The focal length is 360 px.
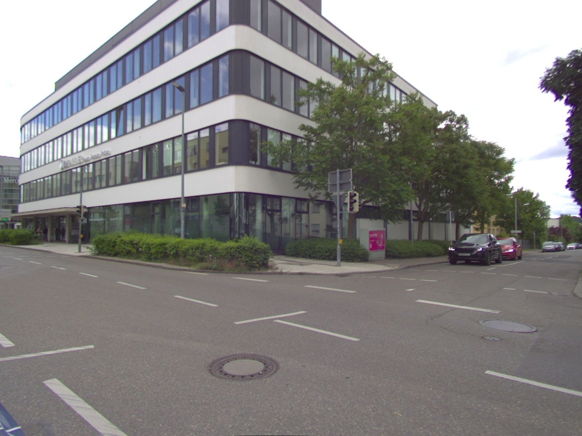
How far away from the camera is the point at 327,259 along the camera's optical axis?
1894 cm

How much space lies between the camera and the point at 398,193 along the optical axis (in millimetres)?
18793

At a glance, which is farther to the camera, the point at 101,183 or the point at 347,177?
the point at 101,183

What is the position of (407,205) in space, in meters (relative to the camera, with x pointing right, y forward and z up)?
(6.35, 20.15, 0.66)

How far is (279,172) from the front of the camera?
823 inches

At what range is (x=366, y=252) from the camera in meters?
18.5

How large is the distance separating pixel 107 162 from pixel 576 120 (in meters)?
29.6

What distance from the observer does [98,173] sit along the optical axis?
30459mm

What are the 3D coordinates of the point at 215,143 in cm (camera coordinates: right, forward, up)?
(-422, 1999, 405)

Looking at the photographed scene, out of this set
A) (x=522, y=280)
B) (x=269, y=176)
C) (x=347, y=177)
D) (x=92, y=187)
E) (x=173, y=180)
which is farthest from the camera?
(x=92, y=187)

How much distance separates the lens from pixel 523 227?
58547 mm

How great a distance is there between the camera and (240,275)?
41.7ft

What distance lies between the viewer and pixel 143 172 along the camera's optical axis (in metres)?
25.2

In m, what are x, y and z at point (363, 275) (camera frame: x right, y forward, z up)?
(2.75, 13.93, -2.11)

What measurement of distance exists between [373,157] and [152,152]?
1488 cm

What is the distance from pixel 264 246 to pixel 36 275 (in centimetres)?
776

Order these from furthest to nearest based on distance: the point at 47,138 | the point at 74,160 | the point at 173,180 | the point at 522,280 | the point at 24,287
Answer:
1. the point at 47,138
2. the point at 74,160
3. the point at 173,180
4. the point at 522,280
5. the point at 24,287

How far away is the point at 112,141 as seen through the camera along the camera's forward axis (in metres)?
27.9

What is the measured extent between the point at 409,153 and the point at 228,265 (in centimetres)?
1332

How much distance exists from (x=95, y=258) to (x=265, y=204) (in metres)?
9.61

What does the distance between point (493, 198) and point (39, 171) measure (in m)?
47.5

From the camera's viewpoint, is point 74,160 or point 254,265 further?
point 74,160

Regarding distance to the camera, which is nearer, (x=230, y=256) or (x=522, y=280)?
(x=522, y=280)
